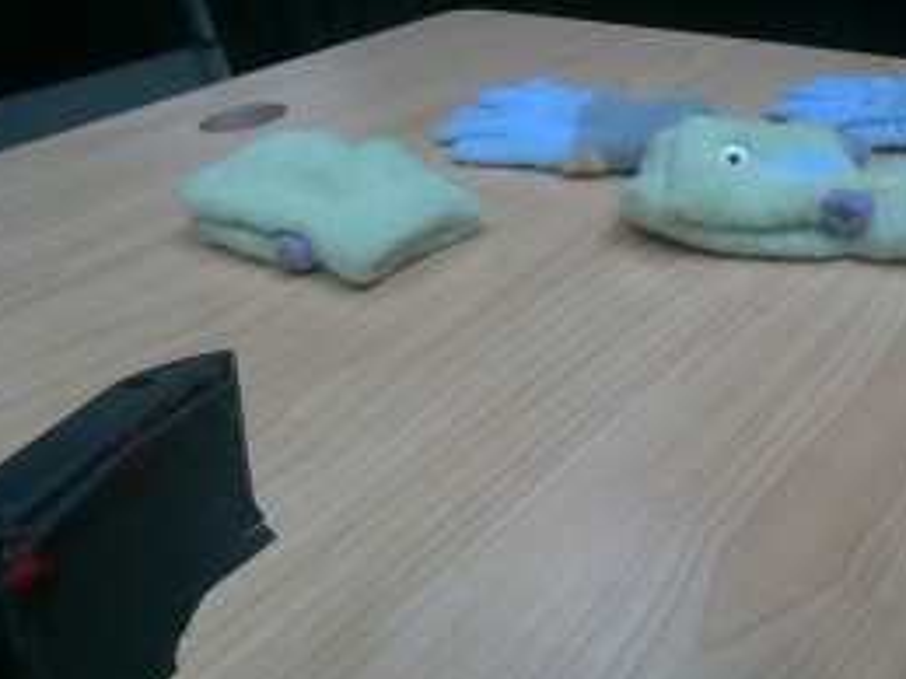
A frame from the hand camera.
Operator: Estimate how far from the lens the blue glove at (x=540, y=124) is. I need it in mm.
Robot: 352 millimeters
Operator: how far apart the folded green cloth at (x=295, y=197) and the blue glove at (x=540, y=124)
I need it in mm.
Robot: 124 millimeters
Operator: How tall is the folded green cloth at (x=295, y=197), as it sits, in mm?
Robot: 27 millimeters
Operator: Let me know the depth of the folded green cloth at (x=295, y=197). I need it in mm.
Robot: 283 millimeters
